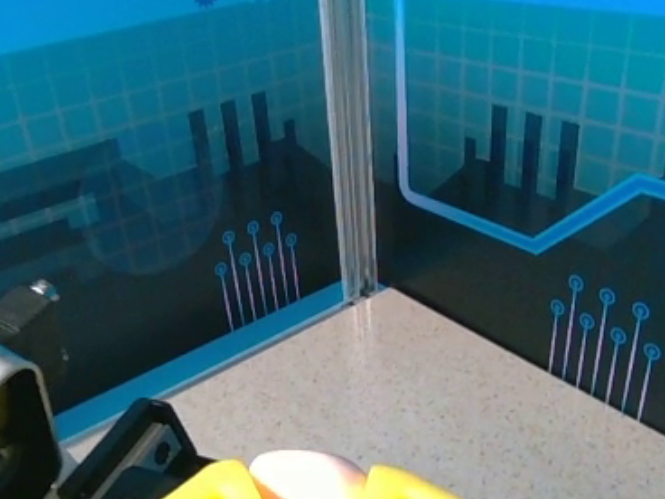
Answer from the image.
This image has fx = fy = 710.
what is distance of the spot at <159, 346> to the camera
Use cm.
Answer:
approx. 89.0 centimeters
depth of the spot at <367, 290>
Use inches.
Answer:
approx. 41.2 inches
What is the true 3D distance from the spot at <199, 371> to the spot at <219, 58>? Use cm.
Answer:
approx. 38.2 centimeters
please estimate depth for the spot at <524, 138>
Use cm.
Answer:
approx. 74.7 centimeters
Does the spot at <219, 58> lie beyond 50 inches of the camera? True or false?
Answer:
false
